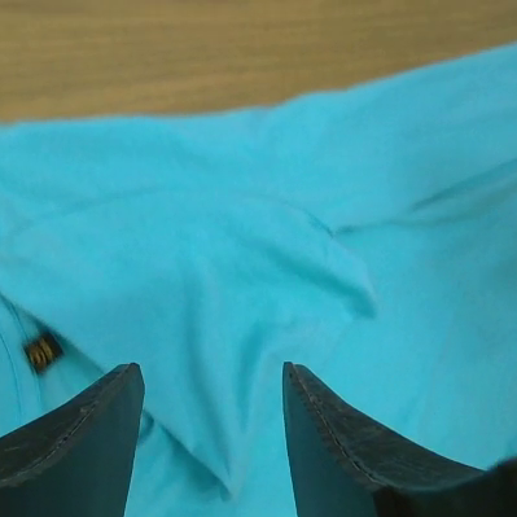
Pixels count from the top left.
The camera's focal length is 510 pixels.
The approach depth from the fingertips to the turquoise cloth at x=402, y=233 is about 19 cm.
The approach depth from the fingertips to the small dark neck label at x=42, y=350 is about 6 cm.
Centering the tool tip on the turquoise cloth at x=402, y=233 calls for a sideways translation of 13 cm to the right.
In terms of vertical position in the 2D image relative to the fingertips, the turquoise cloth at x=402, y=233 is further up.
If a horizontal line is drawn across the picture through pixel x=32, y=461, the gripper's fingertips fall above it.
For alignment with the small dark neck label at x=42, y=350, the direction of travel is left.
